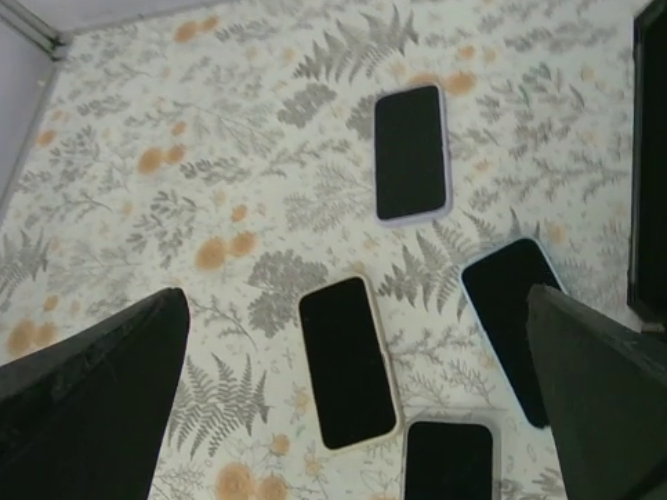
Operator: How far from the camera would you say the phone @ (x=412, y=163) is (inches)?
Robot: 23 in
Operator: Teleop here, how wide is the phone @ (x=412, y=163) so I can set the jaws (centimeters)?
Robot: 7 cm
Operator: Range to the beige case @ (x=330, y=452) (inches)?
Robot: 20 in
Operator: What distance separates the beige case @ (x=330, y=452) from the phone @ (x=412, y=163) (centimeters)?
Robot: 27 cm
